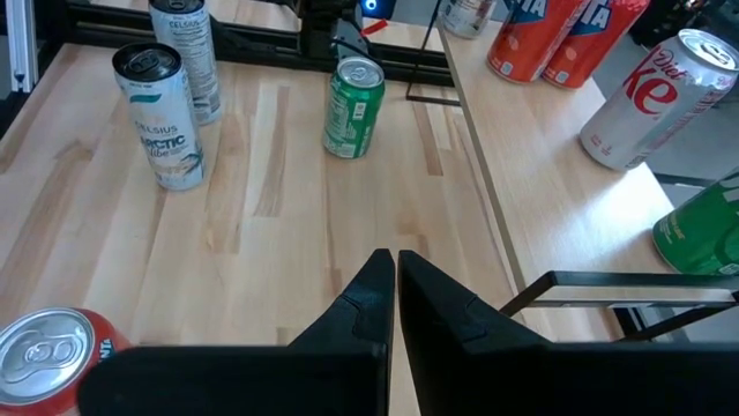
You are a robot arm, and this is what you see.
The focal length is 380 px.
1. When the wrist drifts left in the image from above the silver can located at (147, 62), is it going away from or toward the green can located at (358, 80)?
away from
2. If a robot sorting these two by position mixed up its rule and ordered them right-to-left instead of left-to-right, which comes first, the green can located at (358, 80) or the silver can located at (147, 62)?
the green can
